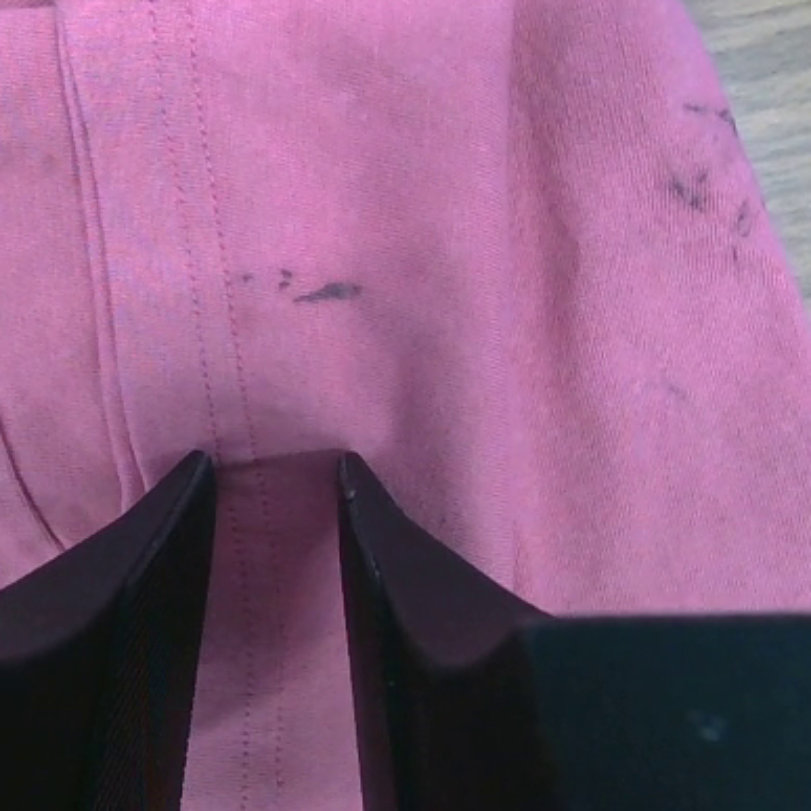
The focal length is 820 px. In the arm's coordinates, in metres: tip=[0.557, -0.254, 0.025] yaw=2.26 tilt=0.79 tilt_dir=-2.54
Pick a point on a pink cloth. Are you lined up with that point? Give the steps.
Pink cloth: at (468, 170)
Going straight down, the gripper lands at: (273, 459)
Error right in the picture ≈ 0.035 m
Error up in the picture ≈ 0.052 m
Picture right, in the arm's axes = (cos(yaw), sin(yaw)) = (cos(2.26), sin(2.26)) = (-0.636, 0.772)
Picture up, in the arm's axes = (-sin(yaw), cos(yaw)) = (-0.772, -0.636)
Move = error right * picture right + error up * picture up = 0.035 * (-0.636, 0.772) + 0.052 * (-0.772, -0.636) = (-0.062, -0.006) m
Goal = tip + move = (0.557, -0.254) + (-0.062, -0.006) = (0.495, -0.260) m
Distance to move = sqrt((-0.062)^2 + (-0.006)^2) = 0.062 m
Lined up (within 0.02 m)? 0.062 >= 0.02, so no
